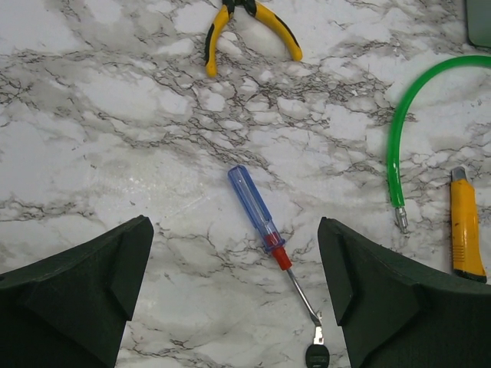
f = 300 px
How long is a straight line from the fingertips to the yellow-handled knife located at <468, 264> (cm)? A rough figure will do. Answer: Something like 34 cm.
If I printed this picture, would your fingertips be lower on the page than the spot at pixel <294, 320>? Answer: No.
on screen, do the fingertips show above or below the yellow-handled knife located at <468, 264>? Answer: The fingertips appear above the yellow-handled knife located at <468, 264> in the image.
